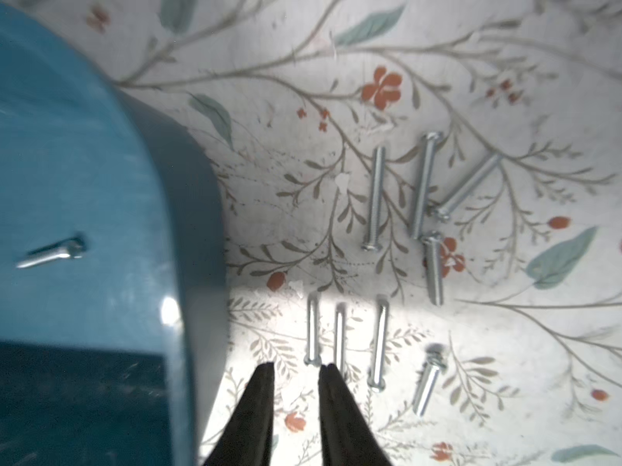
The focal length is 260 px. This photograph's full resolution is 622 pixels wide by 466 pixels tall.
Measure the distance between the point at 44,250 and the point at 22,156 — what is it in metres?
0.043

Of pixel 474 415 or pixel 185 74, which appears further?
pixel 474 415

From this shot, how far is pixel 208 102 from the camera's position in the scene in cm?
11.4

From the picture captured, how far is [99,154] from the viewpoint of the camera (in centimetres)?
11.6

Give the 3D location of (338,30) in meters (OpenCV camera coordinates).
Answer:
(0.011, -0.077, 0.106)

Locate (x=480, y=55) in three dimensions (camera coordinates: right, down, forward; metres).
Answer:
(0.068, -0.066, 0.107)

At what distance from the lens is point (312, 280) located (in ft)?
0.429

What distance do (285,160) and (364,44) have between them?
0.054 metres

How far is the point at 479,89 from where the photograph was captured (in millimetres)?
109

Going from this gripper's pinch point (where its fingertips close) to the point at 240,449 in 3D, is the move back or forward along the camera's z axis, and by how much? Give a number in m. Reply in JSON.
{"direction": "back", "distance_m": 0.037}

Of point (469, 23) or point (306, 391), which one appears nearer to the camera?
point (469, 23)

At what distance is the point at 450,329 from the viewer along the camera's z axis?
5.25 inches

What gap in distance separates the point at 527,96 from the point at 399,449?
0.573 feet

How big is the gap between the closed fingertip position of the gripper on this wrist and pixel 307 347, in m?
0.043

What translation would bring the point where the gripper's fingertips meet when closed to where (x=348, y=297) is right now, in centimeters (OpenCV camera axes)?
(2.2, -1.9, 3.6)

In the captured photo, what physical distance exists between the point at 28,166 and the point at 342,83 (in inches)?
5.94

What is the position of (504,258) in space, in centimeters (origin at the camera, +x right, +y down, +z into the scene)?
(8.9, 1.1, 12.4)

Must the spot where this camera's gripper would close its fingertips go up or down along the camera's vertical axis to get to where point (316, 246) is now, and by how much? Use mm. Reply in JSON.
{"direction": "up", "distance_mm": 43}

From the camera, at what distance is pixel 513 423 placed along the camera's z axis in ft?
0.469

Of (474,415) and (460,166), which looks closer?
(460,166)

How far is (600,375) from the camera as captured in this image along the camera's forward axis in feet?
0.442

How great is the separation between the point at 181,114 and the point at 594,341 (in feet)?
0.716

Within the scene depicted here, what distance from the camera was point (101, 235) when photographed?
0.410 ft

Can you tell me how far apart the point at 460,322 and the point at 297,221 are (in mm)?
93

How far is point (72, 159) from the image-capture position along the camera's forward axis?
0.384ft
